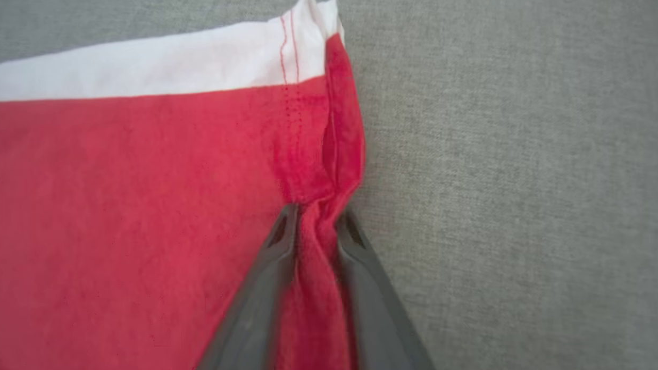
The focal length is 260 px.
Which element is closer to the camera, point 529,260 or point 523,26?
point 529,260

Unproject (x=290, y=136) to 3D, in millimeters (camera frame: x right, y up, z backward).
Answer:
(-15, 19, -103)

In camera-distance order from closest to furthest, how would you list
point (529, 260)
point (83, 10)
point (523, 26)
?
point (529, 260) → point (523, 26) → point (83, 10)

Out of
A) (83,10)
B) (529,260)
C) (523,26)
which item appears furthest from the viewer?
(83,10)

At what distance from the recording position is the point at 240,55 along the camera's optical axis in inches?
4.42

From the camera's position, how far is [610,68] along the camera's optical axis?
9.7 cm

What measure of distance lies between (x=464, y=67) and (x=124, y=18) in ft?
0.537

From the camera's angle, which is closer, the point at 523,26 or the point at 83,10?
the point at 523,26

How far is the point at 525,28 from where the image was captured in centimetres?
10.5

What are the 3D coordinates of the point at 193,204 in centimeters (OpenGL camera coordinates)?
(-5.3, -0.7, -9.9)

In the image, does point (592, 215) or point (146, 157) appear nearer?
point (592, 215)

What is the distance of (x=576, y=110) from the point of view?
0.309 feet

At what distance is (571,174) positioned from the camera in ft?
0.293

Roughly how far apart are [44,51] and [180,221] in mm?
131

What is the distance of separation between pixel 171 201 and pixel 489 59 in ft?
0.444

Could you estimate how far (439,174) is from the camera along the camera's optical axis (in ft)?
0.308

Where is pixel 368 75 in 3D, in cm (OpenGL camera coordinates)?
(1.6, 4.3, -10.6)

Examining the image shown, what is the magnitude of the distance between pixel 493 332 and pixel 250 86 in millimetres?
129

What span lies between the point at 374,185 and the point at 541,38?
0.088 meters

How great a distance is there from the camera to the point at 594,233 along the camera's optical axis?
0.084 meters

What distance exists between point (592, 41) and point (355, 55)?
0.093 m

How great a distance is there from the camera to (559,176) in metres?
0.089

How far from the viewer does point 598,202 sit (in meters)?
0.086
